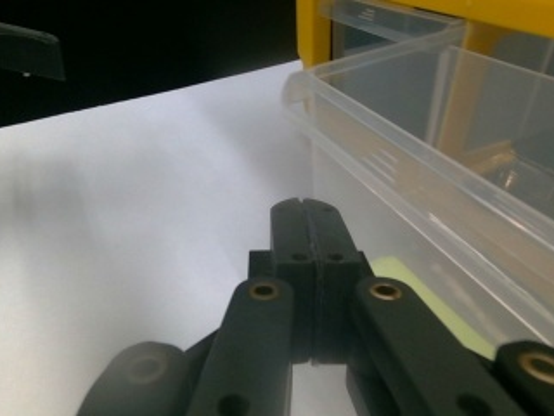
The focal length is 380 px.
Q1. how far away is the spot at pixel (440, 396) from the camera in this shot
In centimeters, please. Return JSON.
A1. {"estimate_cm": 4.8}

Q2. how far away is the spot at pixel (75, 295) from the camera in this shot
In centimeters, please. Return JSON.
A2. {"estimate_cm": 19.2}

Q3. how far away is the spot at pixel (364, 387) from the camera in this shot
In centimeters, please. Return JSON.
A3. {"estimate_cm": 6.8}

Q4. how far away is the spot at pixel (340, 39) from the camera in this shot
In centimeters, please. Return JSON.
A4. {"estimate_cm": 25.9}

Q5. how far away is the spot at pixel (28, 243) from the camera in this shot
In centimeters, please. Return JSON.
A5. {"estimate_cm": 22.3}

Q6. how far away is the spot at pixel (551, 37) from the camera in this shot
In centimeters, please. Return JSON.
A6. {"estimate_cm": 13.1}

